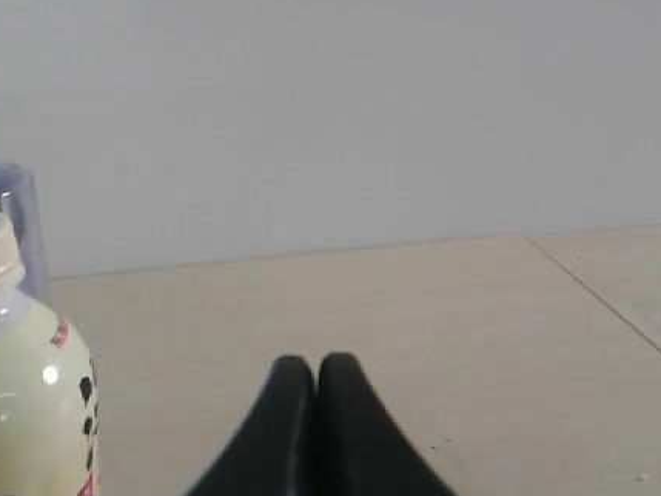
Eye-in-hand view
Find the depth of the point at (426, 361). (in inches) Answer in a sentence.

That's 21.6 inches.

what's the real distance the point at (426, 361) to the point at (305, 265)
(in inches) Tell me briefly.

About 7.3 inches apart.

Quick one: depth of the point at (305, 265)? (in inches) Tell me briefly.

Maybe 27.5 inches.

Not the pixel distance, the real one: how far is the point at (114, 54) from the point at (179, 227)? (in inches) Tell me briefly.

Just about 6.4 inches.

I need the actual distance from the point at (33, 467) to the point at (322, 111), not the on-screen one. (in inches) Tell me briefly.

Straight line: 18.7 inches.

Is the point at (179, 227) or the point at (33, 467) the nearer one? Tell me briefly.

The point at (33, 467), I think.

In this picture, how far from the camera is the point at (114, 54)? (in inches) Tell me briefly.

Approximately 23.7 inches.

How far does the point at (202, 202) lie from the point of view of this shot? (in inches) Answer in a sentence.

The depth is 26.5 inches.

